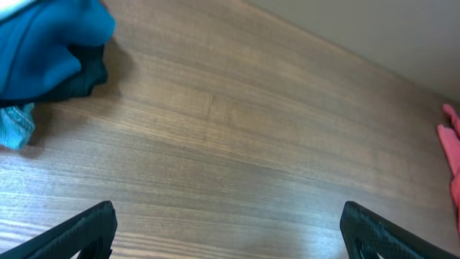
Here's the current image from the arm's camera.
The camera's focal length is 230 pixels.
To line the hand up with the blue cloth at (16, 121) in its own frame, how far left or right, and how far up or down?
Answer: left: 21.0cm, down: 2.1cm
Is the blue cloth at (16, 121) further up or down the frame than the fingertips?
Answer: up
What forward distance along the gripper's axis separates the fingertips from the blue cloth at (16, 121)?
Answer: approx. 13.7cm
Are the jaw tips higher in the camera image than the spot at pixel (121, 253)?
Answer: yes
